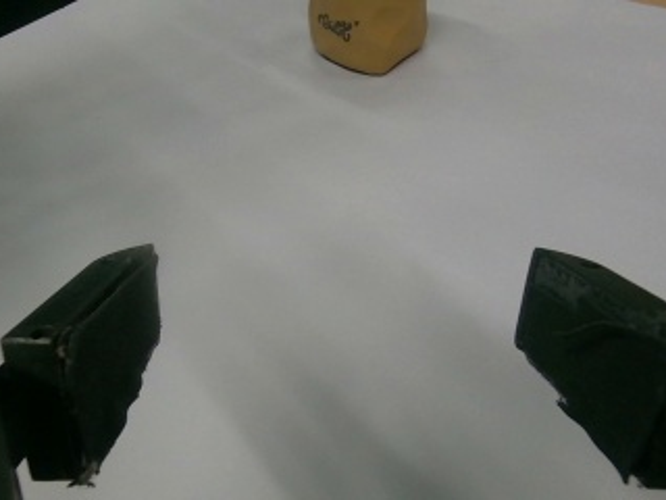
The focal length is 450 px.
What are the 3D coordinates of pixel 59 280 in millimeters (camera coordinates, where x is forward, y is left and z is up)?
(240, 153, -17)

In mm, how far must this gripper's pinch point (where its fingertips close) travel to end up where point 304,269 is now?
119

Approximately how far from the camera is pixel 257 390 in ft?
0.64

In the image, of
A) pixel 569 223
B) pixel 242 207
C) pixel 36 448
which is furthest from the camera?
pixel 242 207

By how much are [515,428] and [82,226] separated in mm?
252

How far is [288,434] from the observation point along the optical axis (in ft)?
0.60

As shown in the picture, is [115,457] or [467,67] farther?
[467,67]

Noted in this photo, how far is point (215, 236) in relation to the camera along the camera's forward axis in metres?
0.25

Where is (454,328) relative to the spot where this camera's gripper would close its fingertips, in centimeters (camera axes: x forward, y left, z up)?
(9.3, -5.5, -2.8)

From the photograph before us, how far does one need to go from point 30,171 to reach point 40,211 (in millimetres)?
46

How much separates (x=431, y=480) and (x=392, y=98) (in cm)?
23.1

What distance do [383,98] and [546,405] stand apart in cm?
21.0

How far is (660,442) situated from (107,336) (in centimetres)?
8.5

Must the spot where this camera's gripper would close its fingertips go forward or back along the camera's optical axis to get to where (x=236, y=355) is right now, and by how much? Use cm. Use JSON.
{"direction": "forward", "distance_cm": 9.3}

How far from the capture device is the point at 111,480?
177 millimetres

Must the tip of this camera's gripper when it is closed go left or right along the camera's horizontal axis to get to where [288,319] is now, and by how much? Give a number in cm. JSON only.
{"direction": "left", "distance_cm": 2.0}

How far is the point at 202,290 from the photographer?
22.9 centimetres

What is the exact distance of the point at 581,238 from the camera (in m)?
0.23

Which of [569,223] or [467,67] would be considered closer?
[569,223]

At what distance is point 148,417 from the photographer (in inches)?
7.54

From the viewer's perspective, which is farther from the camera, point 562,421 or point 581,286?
point 562,421

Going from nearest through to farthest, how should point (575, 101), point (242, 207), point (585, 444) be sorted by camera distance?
1. point (585, 444)
2. point (242, 207)
3. point (575, 101)

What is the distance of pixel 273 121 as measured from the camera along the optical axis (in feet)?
1.00

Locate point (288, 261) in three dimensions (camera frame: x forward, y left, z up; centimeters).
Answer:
(23.5, 2.4, -0.6)

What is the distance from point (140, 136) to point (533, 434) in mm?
292

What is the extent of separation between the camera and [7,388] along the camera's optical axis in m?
0.06

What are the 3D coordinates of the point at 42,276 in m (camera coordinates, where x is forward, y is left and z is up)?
(0.243, 0.166, -0.015)
